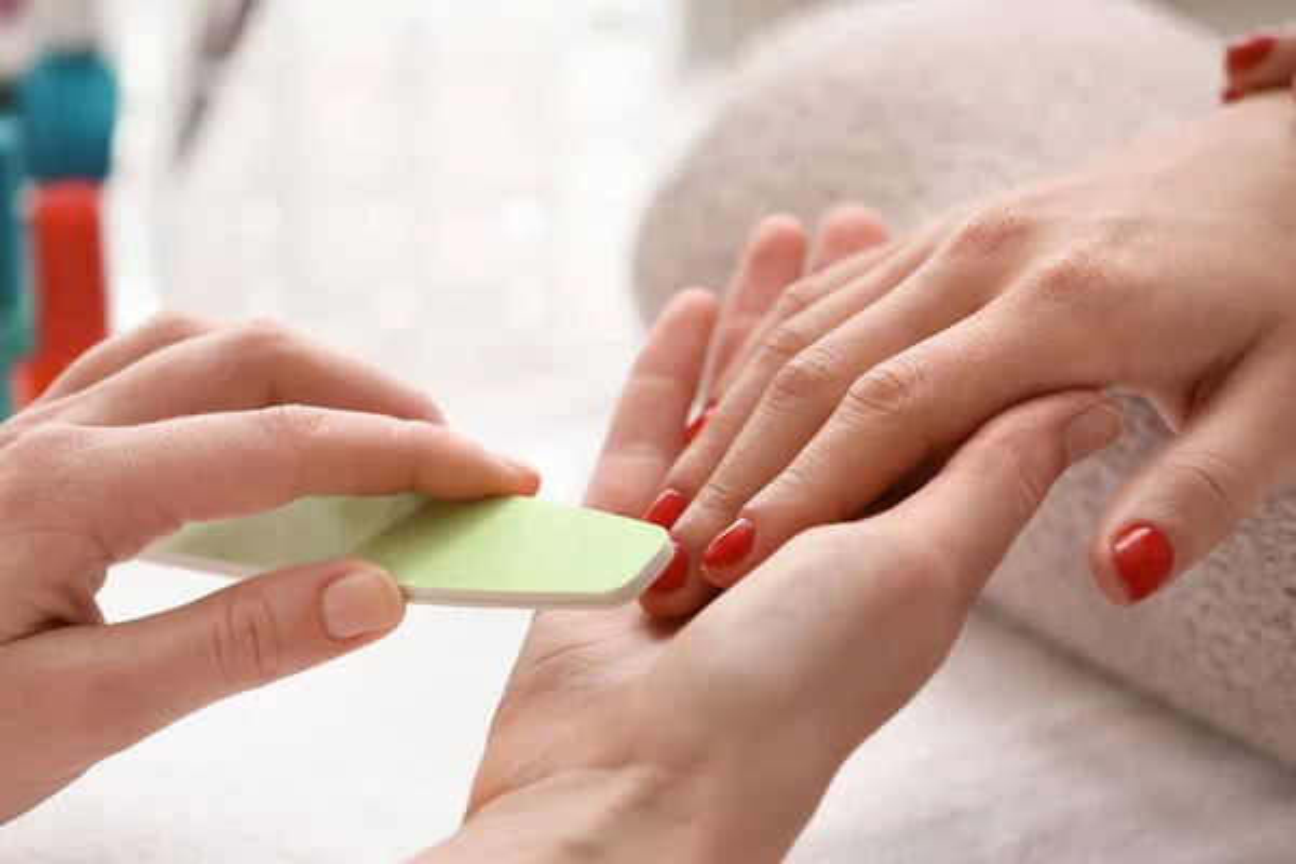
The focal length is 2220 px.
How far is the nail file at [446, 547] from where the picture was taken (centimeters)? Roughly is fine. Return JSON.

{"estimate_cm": 39}

